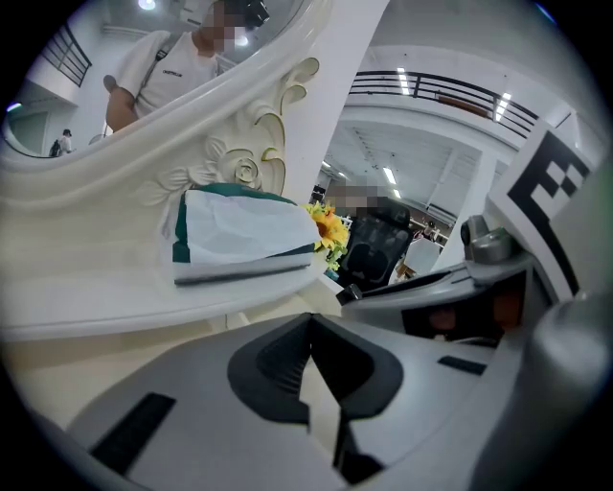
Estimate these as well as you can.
<question>What's the distance between point [392, 154] and point [386, 205]?
A) 1.648 metres
B) 2.980 metres
C) 0.911 metres
D) 0.504 metres</question>
<answer>B</answer>
<question>Is the gap between the camera and point [386, 205] smaller than 0.57 metres?
A) Yes
B) No</question>
<answer>B</answer>
<question>I'd like the distance from the camera to point [342, 128].
A) 1.379 metres
B) 4.258 metres
C) 0.784 metres
D) 2.423 metres</question>
<answer>D</answer>
<question>Is point [222, 321] less than 0.09 metres out from the lens?
A) No
B) Yes</question>
<answer>A</answer>
<question>Please compare point [392, 154] and point [284, 114] and say which is nearer to the camera.
A) point [284, 114]
B) point [392, 154]</question>
<answer>A</answer>
<question>Is it the case that point [324, 234] is closer to the camera than point [311, 177]?
A) No
B) Yes</question>
<answer>B</answer>
<question>Can you estimate how far point [342, 128] is from point [284, 114]?
A) 3.150 metres
B) 21.412 metres
C) 5.968 metres
D) 11.304 metres</question>
<answer>A</answer>
